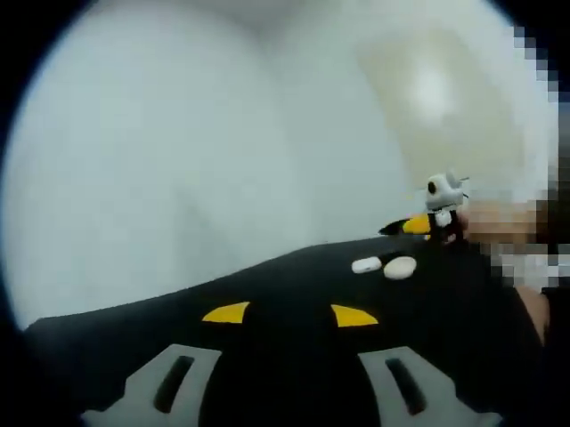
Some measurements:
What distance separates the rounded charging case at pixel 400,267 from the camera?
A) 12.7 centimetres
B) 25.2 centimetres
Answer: B
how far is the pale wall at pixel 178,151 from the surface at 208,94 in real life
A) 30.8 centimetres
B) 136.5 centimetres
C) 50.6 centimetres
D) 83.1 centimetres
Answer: A
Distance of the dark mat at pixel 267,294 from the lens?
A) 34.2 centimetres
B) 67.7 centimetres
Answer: A
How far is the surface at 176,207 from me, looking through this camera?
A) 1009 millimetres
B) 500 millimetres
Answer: B
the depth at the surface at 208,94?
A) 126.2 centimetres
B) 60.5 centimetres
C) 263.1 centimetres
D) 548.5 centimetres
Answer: B
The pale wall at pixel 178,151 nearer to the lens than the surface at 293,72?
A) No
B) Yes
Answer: B
